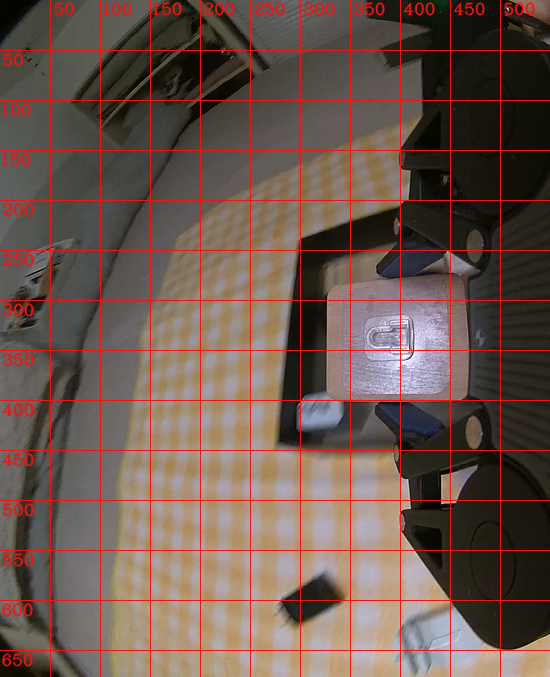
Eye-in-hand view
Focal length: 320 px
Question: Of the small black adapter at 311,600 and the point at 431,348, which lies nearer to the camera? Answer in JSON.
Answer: {"value": "point at 431,348"}

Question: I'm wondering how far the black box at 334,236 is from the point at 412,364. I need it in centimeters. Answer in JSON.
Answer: {"value_cm": 20.0}

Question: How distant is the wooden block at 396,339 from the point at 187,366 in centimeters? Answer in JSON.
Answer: {"value_cm": 35.3}

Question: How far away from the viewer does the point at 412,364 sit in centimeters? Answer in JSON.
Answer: {"value_cm": 12.5}

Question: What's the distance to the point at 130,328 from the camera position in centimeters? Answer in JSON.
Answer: {"value_cm": 56.5}

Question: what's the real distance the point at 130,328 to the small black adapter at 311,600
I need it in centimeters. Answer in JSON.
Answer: {"value_cm": 57.0}

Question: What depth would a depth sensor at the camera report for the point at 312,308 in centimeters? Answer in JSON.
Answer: {"value_cm": 30.0}

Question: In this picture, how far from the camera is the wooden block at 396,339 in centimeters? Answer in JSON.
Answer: {"value_cm": 12.9}

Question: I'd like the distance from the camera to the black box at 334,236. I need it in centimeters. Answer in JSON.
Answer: {"value_cm": 29.2}

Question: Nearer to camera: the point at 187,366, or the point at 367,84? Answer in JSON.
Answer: {"value": "point at 187,366"}

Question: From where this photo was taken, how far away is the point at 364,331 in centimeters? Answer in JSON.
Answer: {"value_cm": 13.6}

